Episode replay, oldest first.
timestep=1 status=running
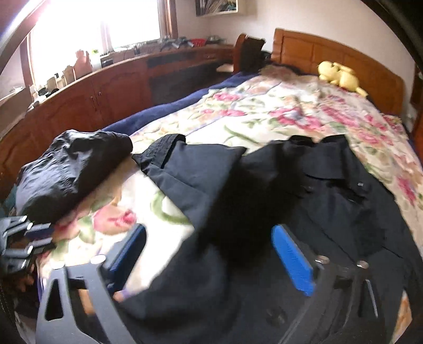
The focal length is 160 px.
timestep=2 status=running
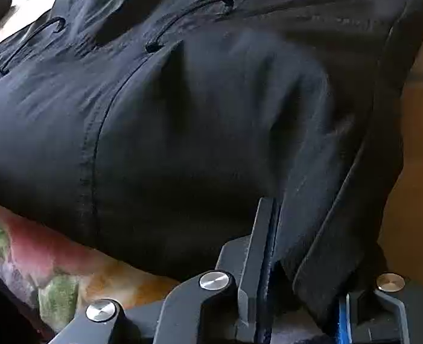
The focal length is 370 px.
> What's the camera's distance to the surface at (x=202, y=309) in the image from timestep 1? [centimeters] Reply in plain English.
The camera is 14.3 cm from the surface at (x=202, y=309) in the image from timestep 1.
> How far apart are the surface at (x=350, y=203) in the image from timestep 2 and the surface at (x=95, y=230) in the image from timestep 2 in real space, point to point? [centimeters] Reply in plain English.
Roughly 11.4 cm.
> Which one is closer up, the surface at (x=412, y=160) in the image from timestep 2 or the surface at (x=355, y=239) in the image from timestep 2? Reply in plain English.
the surface at (x=355, y=239) in the image from timestep 2
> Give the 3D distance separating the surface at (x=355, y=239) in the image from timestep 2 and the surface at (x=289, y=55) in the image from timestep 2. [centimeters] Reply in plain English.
About 7.8 cm apart.
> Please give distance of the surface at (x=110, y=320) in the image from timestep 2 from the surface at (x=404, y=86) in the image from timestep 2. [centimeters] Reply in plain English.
Approximately 20.0 cm.
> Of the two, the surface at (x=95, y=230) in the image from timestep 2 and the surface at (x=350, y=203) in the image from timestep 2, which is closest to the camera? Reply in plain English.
Pretty sure it's the surface at (x=350, y=203) in the image from timestep 2.
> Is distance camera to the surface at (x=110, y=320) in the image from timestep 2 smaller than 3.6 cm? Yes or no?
No.
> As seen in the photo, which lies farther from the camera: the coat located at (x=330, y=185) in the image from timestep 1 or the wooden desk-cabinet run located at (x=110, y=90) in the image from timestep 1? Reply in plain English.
It's the wooden desk-cabinet run.
